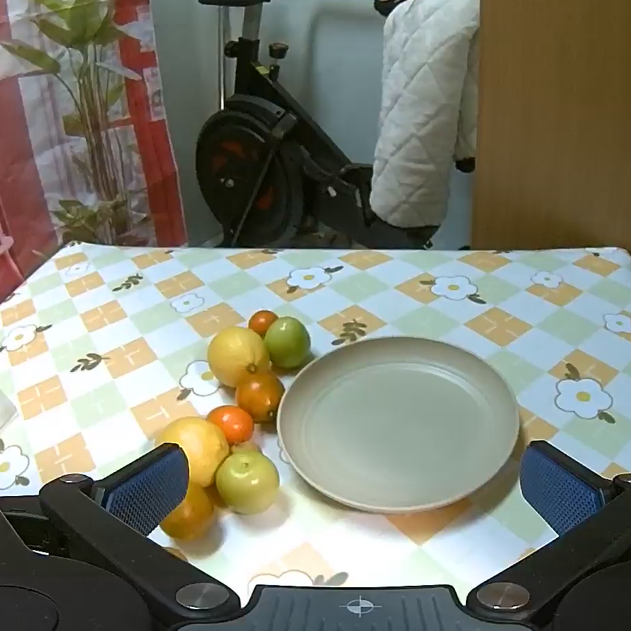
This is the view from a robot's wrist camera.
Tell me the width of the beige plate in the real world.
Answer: Something like 194 millimetres.
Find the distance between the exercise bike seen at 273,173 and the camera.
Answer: The camera is 1421 millimetres from the exercise bike seen at 273,173.
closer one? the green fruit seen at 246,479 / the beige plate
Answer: The nearer one is the green fruit.
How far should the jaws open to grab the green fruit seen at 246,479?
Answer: roughly 46 millimetres
